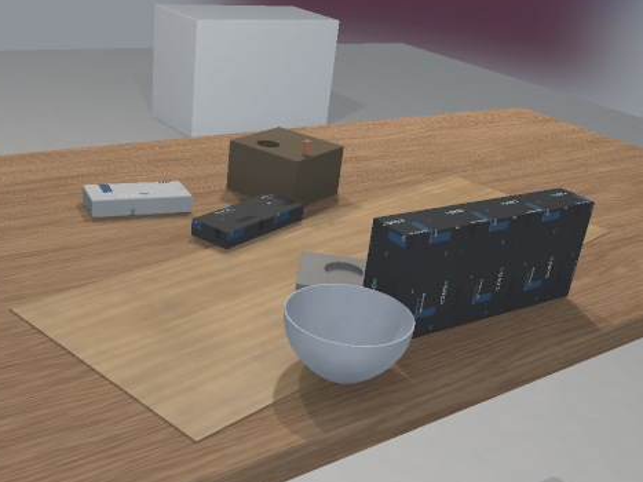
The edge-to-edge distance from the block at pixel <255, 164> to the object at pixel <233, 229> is 13 mm.
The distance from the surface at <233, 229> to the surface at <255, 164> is 147 mm.
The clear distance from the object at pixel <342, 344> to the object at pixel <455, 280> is 7 mm.
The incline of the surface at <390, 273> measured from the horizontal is 90 degrees.
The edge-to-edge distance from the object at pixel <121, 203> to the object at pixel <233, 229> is 44 mm.
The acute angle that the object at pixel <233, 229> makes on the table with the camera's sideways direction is 55 degrees.
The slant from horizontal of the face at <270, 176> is 90 degrees.
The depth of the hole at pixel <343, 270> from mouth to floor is 6 mm.
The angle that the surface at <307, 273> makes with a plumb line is 90 degrees.
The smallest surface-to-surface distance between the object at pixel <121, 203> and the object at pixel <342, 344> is 279 mm.
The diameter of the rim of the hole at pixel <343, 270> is 36 mm.
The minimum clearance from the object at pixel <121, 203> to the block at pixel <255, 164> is 65 mm.
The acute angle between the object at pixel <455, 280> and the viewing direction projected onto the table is 51 degrees.
